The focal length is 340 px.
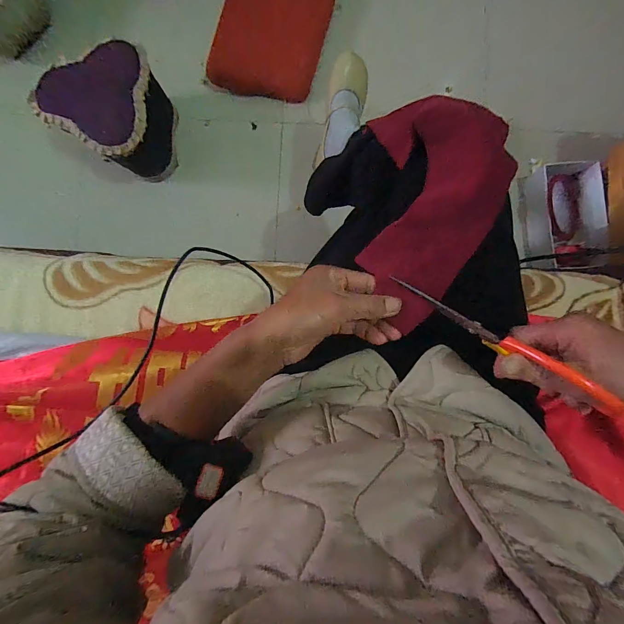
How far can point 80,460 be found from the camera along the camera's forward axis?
0.258 meters

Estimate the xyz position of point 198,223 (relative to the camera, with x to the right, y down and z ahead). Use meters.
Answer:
(-0.328, -0.255, 0.991)

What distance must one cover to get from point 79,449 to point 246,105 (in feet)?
3.487

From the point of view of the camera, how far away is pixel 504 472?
0.172m

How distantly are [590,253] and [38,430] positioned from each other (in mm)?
1228

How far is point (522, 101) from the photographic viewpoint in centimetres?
138.3

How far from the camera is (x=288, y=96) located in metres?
1.026

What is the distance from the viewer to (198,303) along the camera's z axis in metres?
0.548

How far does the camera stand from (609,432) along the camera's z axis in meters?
0.459

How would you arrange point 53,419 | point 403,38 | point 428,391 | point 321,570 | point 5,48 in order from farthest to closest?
point 403,38
point 5,48
point 53,419
point 428,391
point 321,570

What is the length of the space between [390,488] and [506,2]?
1.702m

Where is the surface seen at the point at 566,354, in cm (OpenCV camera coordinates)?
(20.1, 3.4, 27.0)

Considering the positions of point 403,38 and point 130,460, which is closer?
point 130,460

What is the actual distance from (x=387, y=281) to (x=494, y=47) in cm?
155.5

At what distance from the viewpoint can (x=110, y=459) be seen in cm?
25.6

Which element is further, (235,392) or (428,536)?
(235,392)

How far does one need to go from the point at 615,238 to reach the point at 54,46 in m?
1.671

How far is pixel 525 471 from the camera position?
17.8 cm

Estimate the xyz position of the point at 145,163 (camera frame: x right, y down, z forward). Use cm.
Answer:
(-47.3, -42.3, 97.4)

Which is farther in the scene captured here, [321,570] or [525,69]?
[525,69]

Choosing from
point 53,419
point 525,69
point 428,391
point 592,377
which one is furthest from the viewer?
point 525,69

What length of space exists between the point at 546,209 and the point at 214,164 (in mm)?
944

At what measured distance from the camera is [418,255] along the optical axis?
32.2 cm
